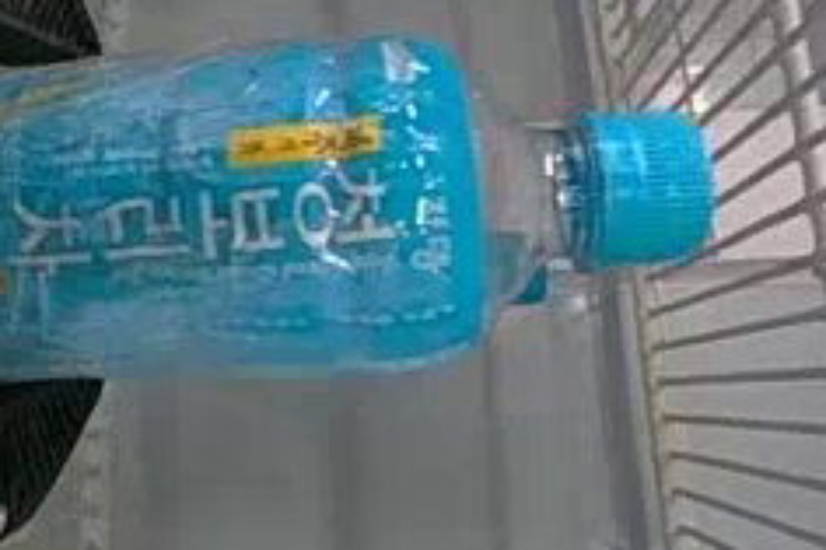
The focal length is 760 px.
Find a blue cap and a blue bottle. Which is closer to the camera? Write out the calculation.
Blue cap: at (638, 166), depth ≈ 14.0 cm
Blue bottle: at (274, 211), depth ≈ 12.0 cm
Compare the depths: 12.0 < 14.0
Closer to the camera: blue bottle
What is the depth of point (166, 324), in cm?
12.7
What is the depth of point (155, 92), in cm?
13.0
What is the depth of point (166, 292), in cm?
12.4
